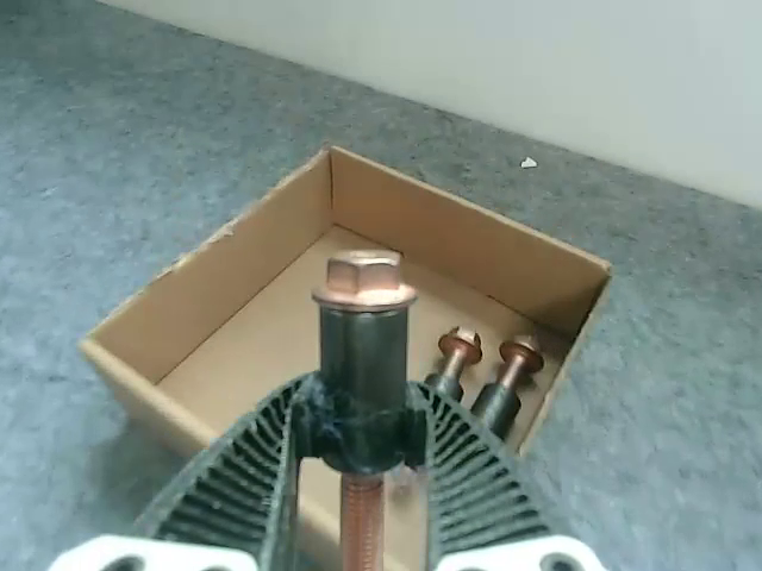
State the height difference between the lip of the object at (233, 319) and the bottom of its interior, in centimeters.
4.9 cm.
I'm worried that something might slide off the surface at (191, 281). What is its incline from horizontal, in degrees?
87°.
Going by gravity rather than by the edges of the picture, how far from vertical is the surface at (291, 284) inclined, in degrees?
88°.
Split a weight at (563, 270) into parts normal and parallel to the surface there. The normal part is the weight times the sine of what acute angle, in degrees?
2°.
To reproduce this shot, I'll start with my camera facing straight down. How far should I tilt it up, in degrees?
42°.
